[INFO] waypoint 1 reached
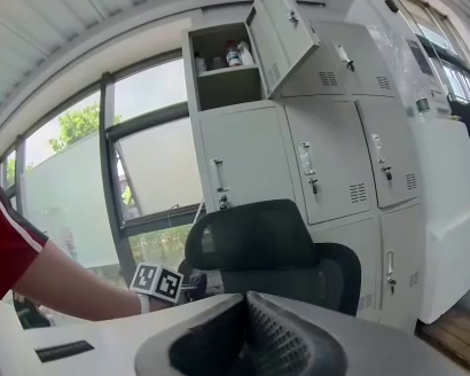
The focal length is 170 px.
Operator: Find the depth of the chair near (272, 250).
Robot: 39.5 cm
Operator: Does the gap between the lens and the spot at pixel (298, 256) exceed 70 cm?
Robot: No
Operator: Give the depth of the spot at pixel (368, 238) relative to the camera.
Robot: 52.2 cm
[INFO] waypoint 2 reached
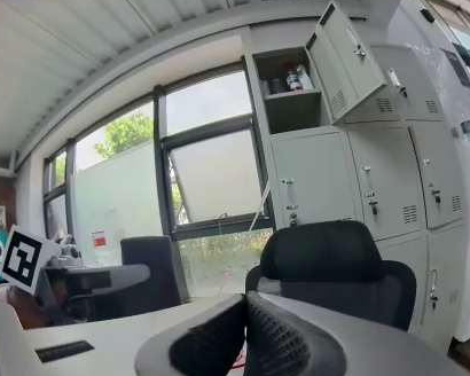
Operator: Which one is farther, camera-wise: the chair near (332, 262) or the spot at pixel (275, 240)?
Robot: The spot at pixel (275, 240)
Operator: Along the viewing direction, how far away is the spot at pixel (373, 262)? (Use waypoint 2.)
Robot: 33.6 cm
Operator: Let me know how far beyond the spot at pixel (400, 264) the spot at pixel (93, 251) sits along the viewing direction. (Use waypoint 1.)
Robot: 80.2 cm
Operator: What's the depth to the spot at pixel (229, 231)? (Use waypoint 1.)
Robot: 45.7 cm
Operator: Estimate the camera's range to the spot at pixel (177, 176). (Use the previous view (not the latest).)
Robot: 140.2 cm
